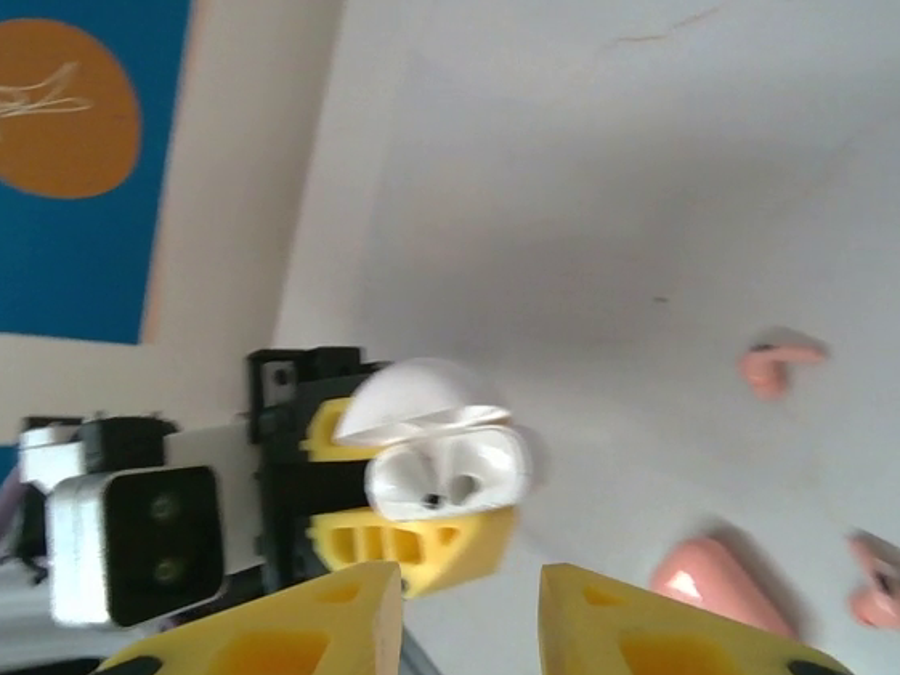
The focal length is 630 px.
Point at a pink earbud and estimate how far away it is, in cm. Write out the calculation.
Location: (879, 605)
Endpoints: (851, 606), (897, 571)
Span in the image = √((897 − 851)² + (606 − 571)²) = 58 px
Physical span ≈ 2.0 cm
Depth = focal length × physical span ÷ span in the image = 630 × 2.0 ÷ 58 = 21.7 cm
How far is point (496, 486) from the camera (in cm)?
16.7
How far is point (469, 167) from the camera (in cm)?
44.8
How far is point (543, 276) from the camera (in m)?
0.38
